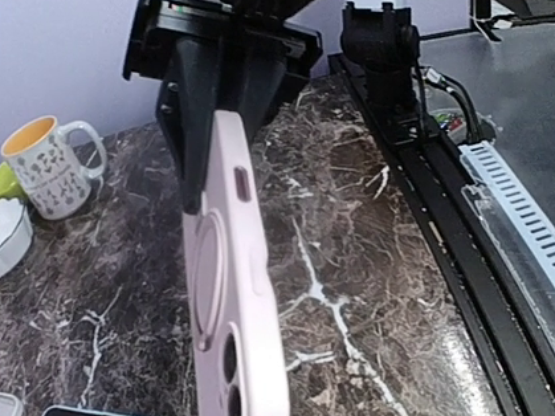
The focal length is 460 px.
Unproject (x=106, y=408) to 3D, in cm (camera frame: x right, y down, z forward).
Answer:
(-14.9, 17.3, 34.9)

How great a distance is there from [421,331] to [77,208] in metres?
0.464

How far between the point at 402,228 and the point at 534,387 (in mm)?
200

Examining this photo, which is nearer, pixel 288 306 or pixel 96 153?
pixel 288 306

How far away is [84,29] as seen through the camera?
681 mm

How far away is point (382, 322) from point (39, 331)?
13.87 inches

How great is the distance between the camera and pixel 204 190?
0.656 ft

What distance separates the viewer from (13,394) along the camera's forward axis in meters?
0.374

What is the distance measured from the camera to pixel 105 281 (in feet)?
1.532

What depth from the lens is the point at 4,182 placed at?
0.598 meters

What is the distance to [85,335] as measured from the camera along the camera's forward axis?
0.415 meters

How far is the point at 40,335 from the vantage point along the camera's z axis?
0.425 meters

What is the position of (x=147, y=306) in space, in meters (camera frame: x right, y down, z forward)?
(-0.128, 0.096, 0.428)

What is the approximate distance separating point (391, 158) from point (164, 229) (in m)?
0.277

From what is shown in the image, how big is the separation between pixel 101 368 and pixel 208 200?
0.917 feet

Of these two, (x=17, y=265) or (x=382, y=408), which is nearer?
(x=382, y=408)

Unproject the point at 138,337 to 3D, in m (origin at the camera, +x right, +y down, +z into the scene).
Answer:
(-0.131, 0.121, 0.402)

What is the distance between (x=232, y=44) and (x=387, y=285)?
0.847 feet

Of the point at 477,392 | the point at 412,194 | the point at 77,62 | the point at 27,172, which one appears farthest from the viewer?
the point at 77,62

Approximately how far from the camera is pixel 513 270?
1.182ft

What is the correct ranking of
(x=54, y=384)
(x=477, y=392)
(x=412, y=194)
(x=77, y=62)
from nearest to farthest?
1. (x=477, y=392)
2. (x=54, y=384)
3. (x=412, y=194)
4. (x=77, y=62)

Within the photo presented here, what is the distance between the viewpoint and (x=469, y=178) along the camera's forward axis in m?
0.461

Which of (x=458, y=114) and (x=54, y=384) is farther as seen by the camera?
(x=458, y=114)
